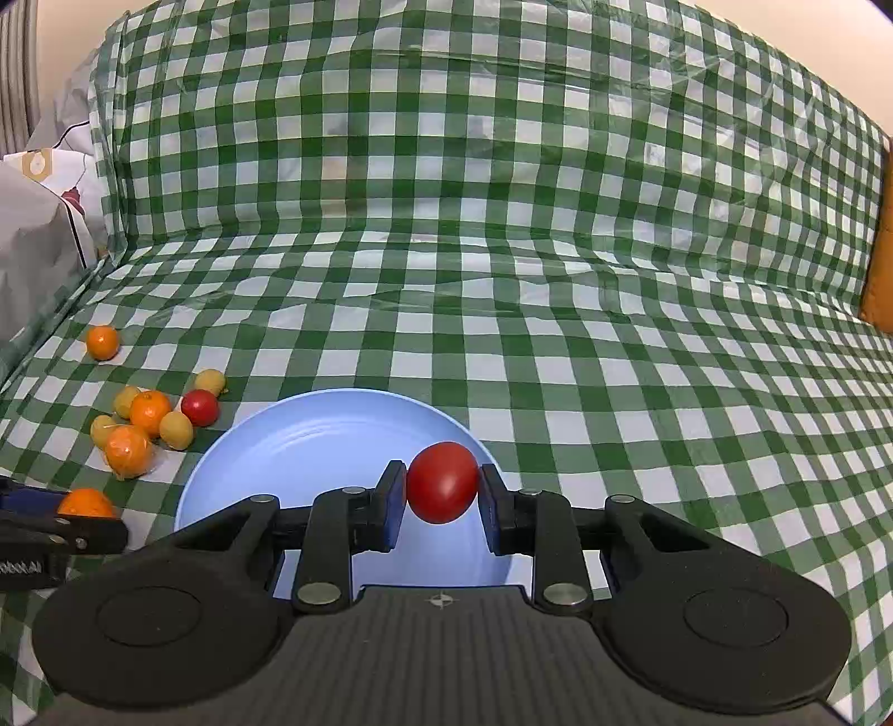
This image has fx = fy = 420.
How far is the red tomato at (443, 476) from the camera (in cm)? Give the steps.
Real span ≈ 2.7 cm
Edges: (443, 442), (443, 524)
Span in the image = 524 - 442 = 82 px
Distance from the camera = focal length × real span / span in the image = 420 × 2.7 / 82 = 13.8 cm
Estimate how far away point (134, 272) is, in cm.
44.1
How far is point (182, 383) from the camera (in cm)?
31.7
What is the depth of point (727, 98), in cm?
39.1
